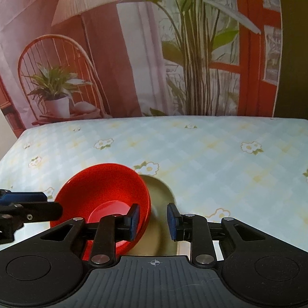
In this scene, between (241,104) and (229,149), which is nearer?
(229,149)

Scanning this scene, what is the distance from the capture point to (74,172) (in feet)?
1.115

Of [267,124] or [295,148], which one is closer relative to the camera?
[295,148]

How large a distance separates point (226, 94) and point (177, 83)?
0.443ft

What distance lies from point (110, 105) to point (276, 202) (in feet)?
1.768

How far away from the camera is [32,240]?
0.178 feet

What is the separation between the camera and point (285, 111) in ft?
1.263

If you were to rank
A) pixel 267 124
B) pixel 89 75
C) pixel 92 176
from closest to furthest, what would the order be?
pixel 92 176, pixel 267 124, pixel 89 75

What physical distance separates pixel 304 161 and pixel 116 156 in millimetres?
386

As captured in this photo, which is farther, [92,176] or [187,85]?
[187,85]

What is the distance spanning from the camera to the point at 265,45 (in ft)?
0.980

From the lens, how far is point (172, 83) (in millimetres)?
452

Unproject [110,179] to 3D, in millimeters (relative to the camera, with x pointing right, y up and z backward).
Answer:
(-47, -28, -190)

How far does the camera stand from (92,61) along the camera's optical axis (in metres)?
0.455

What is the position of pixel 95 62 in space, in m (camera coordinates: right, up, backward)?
(-0.173, 0.275, -0.459)

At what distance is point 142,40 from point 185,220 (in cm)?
44.4

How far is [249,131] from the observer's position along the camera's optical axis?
347 millimetres

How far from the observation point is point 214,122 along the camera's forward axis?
396mm

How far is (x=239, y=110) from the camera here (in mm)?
431

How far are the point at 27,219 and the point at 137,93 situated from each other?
1.522 ft

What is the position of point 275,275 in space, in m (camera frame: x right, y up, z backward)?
(0.041, -0.039, -0.038)

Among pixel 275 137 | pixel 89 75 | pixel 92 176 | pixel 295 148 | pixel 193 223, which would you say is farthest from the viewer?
pixel 89 75

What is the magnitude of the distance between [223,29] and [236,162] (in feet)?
1.002
